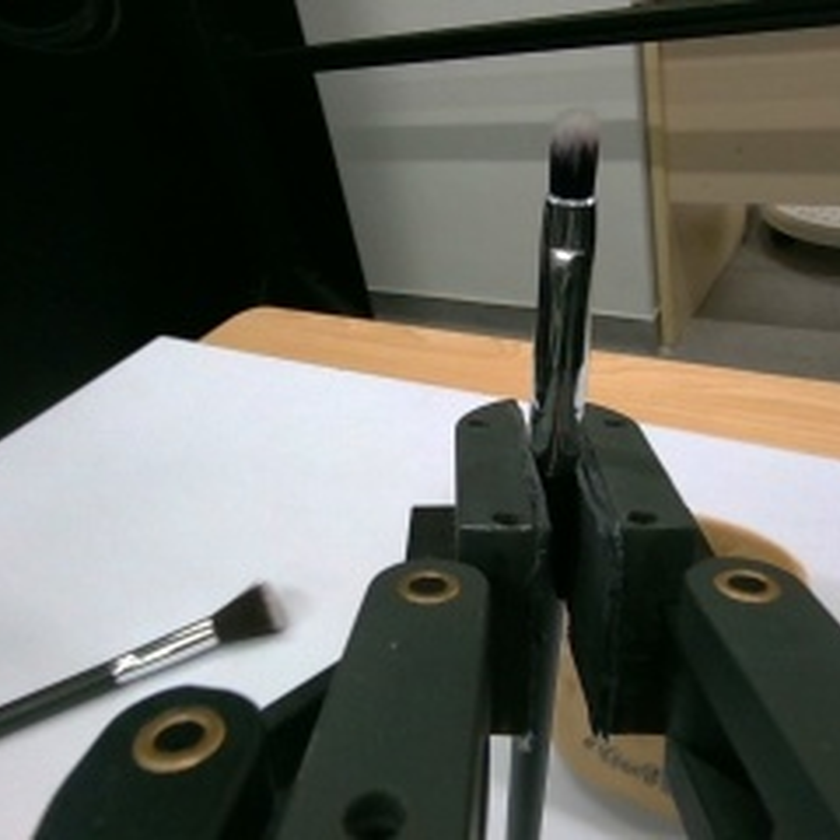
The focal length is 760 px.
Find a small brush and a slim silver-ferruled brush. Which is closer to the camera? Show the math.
Small brush: at (250, 617), depth ~ 33.7 cm
Slim silver-ferruled brush: at (561, 341), depth ~ 9.0 cm
Compare the depths: 9.0 < 33.7
Answer: slim silver-ferruled brush
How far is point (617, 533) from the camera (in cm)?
7.7
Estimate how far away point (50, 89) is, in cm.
125.7
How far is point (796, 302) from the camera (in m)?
1.67
